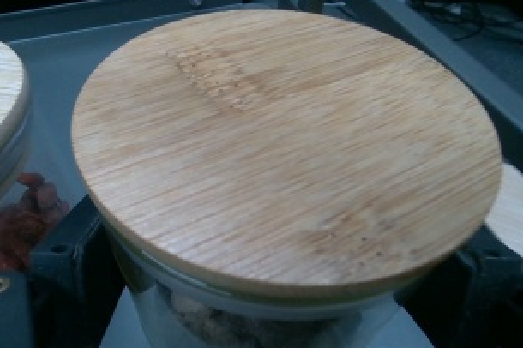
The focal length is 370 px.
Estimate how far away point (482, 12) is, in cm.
162.2
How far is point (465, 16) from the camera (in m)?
1.608
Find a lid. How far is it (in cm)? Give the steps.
Pixel: (287, 151)
Edges: (76, 155), (499, 155)
Span in the image = 499 - 76 = 423 px
True span ≈ 7.0 cm
Depth = focal length × true span / span in the image = 370 × 7.0 / 423 = 6.1 cm
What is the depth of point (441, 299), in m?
0.073
